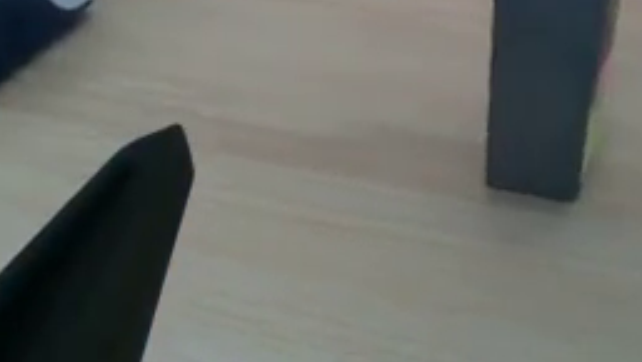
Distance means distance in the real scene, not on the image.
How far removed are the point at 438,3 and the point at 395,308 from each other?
0.670ft

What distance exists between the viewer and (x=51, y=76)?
38.9cm

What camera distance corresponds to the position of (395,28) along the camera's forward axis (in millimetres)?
394

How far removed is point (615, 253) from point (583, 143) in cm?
3.8

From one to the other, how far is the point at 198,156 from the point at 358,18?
12.2 centimetres

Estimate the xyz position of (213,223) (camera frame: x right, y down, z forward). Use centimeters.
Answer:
(-3.6, 1.5, 29.6)

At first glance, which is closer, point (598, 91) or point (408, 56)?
point (598, 91)

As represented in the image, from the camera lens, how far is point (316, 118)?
34.0cm

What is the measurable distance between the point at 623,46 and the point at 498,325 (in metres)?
0.18

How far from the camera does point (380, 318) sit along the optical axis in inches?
9.93

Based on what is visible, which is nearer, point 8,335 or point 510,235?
point 8,335

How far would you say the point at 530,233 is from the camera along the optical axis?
0.27 meters

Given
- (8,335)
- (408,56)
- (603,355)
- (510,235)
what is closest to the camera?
(8,335)

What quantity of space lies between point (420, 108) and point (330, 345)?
0.13 metres

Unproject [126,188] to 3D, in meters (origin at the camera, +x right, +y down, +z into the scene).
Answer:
(-0.024, 0.001, 0.111)

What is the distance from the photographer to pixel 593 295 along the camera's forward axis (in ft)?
0.81

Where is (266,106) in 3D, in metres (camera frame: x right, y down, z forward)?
(-0.022, -0.031, 0.351)

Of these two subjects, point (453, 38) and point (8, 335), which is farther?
point (453, 38)

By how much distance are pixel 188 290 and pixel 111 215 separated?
6.67 inches

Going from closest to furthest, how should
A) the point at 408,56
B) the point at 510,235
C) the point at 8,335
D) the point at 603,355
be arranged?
the point at 8,335
the point at 603,355
the point at 510,235
the point at 408,56

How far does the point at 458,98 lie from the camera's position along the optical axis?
0.34m

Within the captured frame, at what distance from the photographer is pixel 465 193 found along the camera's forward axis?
292 mm

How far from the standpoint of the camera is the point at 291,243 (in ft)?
0.93
